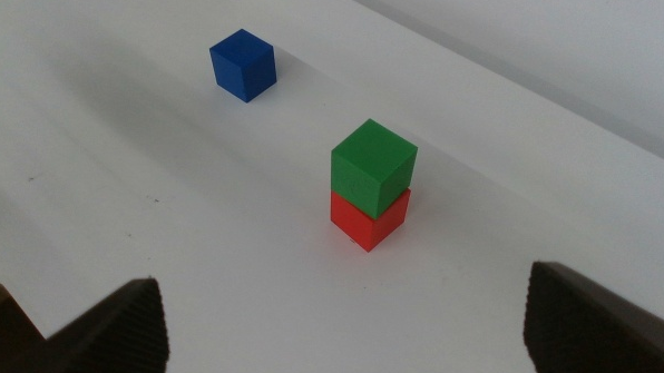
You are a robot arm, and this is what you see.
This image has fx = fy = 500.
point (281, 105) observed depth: 56 cm
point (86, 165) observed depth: 50 cm
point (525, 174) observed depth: 52 cm
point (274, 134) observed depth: 53 cm
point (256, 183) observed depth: 49 cm
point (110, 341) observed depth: 9 cm
